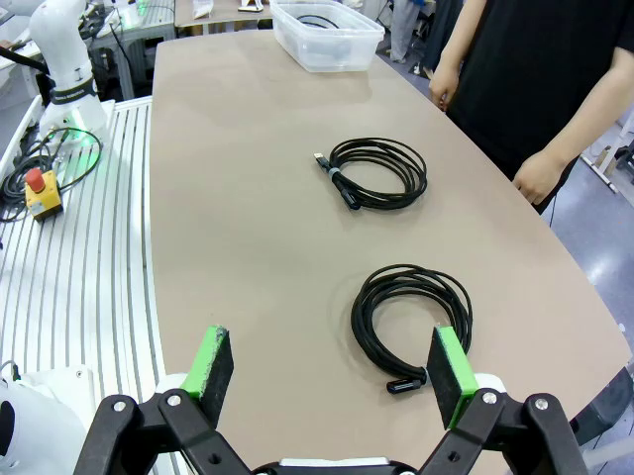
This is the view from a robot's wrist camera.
how far away is the spot at [594, 283] from the camera in this shot
Measure in cm. No need to be exact.
164

What is the distance between the spot at [515, 369] and the spot at [594, 283], measured point to point? Measure in cm. No need to be exact.
189

For the spot at [583, 254] and the spot at [329, 382], which is farther from the camera?
spot at [583, 254]

Judging by depth only, is the spot at [217, 195] nearer to the viewer than the spot at [68, 72]? (Y/N)
Y

Which is nearer to the camera, would you say: the spot at [277, 93] or the spot at [515, 369]?
spot at [515, 369]

